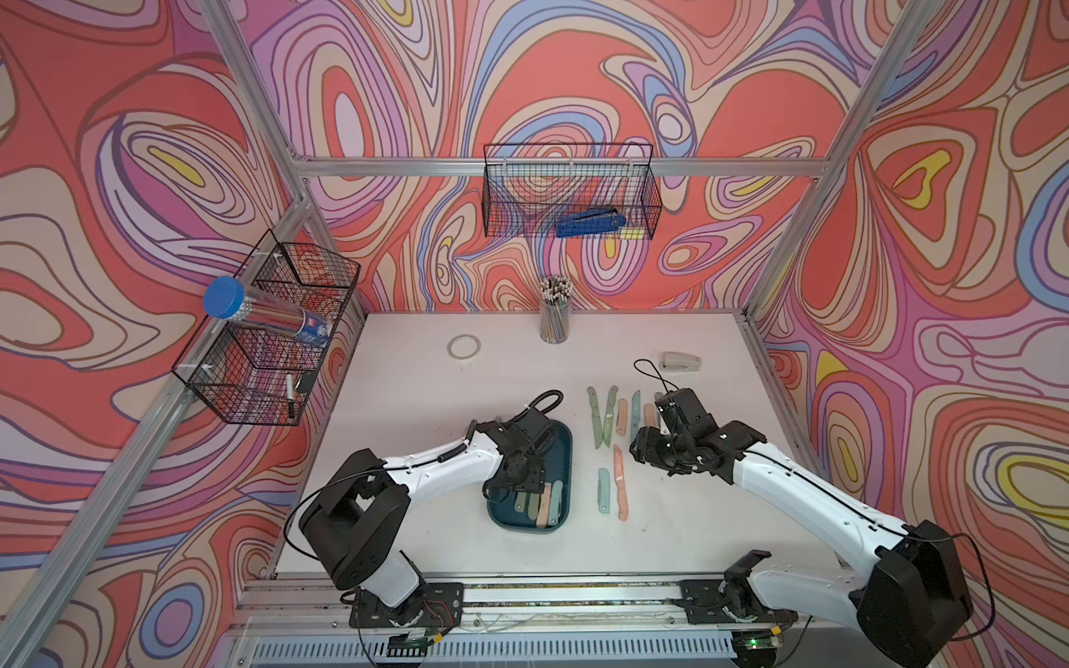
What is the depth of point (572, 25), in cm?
74.9
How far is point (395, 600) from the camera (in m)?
0.612
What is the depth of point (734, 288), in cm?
122.3
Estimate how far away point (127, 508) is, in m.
0.521
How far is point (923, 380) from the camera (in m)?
0.703
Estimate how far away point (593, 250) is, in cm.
111.9
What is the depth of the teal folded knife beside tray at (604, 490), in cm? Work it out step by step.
Endpoints: (604, 467), (604, 514)
Physical span ~ 9.8 cm
Span in the image = 514 - 467 = 47 px
Focal length ~ 410 px
Distance = focal length * physical span / span in the image = 410 * 9.8 / 47 = 85.5 cm
